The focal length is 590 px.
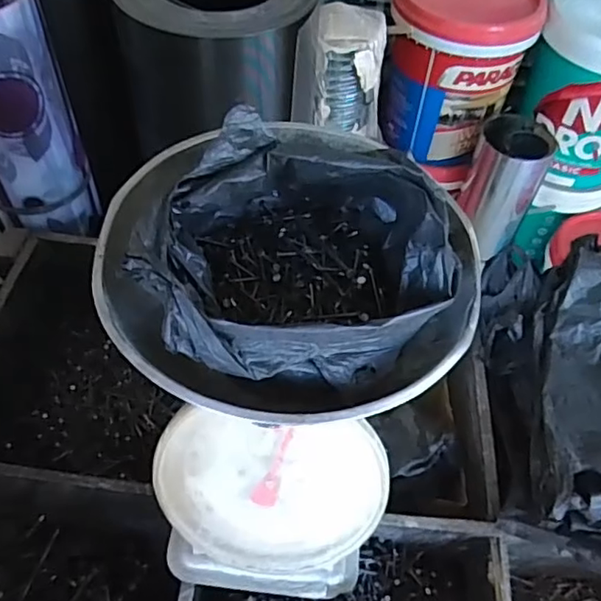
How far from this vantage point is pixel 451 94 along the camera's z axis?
130.7 cm

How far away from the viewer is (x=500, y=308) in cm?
68.8

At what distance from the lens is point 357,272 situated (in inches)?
14.96

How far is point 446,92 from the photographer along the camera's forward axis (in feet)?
4.295

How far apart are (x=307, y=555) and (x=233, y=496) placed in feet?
0.278

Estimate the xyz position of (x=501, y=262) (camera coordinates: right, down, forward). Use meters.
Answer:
(0.238, -0.045, 0.695)

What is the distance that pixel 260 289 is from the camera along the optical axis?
378mm

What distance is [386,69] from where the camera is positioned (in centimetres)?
134.1

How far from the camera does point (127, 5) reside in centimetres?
59.7

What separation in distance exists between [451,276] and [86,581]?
0.536 metres

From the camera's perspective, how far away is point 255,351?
31.5cm

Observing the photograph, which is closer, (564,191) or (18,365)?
(18,365)

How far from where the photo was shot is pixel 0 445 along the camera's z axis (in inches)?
28.34

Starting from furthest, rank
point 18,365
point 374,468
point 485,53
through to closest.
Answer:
point 485,53 → point 18,365 → point 374,468

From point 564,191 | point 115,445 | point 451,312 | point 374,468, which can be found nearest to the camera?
point 451,312

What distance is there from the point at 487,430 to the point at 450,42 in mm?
918

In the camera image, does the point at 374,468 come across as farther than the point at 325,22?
No

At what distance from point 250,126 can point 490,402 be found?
1.460 ft

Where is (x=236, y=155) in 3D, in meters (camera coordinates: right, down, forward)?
(-0.039, -0.090, 0.365)

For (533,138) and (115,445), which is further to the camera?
(533,138)

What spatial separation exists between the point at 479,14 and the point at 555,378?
3.007 ft

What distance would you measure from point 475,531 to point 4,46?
676 millimetres

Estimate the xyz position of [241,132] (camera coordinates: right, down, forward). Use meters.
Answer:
(-0.036, -0.101, 0.356)
